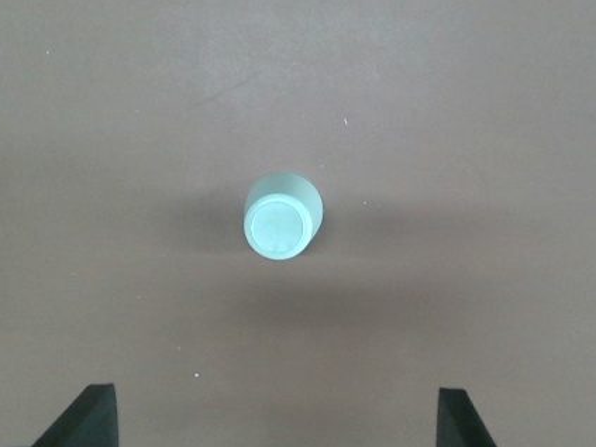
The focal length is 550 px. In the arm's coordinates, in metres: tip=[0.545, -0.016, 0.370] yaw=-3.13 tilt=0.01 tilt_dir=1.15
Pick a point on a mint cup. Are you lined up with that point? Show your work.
Mint cup: at (281, 217)
Where the gripper would land: (304, 230)
Gap right in the image ≈ -0.019 m
Gap up in the image ≈ 0.010 m
Image right, in the arm's axes = (cos(yaw), sin(yaw)) = (cos(-3.13), sin(-3.13)) = (-1.000, -0.012)
Image up, in the arm's axes = (-sin(yaw), cos(yaw)) = (0.012, -1.000)
Move = gap right * image right + gap up * image up = -0.019 * (-1.000, -0.012) + 0.010 * (0.012, -1.000) = (0.019, -0.010) m
New position = tip + move = (0.545, -0.016) + (0.019, -0.010) = (0.564, -0.026) m
Length of the move = sqrt(0.019^2 + (-0.010)^2) = 0.021 m
Lined up (within 0.02 m)? 0.021 >= 0.02, so no
